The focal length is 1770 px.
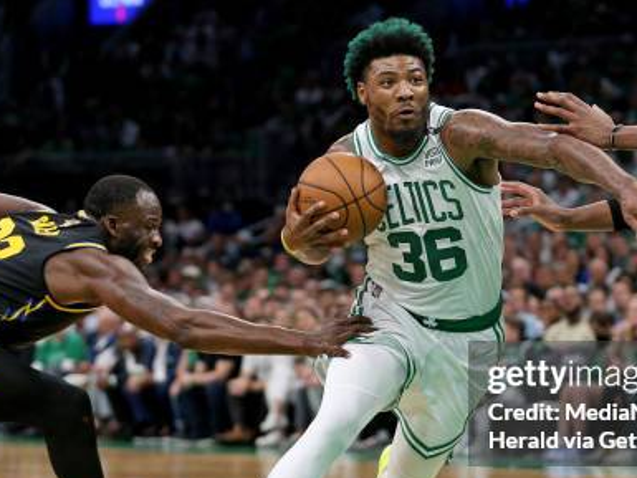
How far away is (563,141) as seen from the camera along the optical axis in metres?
6.36

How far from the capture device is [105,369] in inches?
810

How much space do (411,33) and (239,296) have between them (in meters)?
13.6

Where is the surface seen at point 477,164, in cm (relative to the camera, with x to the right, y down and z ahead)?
(64, -30, 713)

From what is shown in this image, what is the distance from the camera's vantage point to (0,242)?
7.09 meters

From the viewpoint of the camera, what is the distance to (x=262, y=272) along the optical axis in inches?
811

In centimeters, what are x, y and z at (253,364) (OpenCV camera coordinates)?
(-67, 131, 1855)

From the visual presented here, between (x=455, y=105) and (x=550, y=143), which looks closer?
(x=550, y=143)

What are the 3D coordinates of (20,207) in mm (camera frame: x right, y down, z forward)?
(-1243, -131, 7457)

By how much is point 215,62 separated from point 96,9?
16.4ft

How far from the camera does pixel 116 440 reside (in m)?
20.5

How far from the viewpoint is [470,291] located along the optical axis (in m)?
7.21

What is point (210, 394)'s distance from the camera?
19.2m

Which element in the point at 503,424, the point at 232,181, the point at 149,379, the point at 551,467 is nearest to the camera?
the point at 503,424

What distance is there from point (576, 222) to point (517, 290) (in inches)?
357

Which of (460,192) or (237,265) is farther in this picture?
(237,265)

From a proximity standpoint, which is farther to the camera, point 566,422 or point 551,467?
point 551,467

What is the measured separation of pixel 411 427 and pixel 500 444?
336 centimetres

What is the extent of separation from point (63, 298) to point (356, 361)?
1151 millimetres

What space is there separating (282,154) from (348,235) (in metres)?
18.8

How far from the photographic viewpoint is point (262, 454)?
57.8ft

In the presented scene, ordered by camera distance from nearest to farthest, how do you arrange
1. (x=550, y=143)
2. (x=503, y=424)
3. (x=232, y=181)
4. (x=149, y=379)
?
(x=550, y=143) < (x=503, y=424) < (x=149, y=379) < (x=232, y=181)

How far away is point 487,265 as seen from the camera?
7254mm
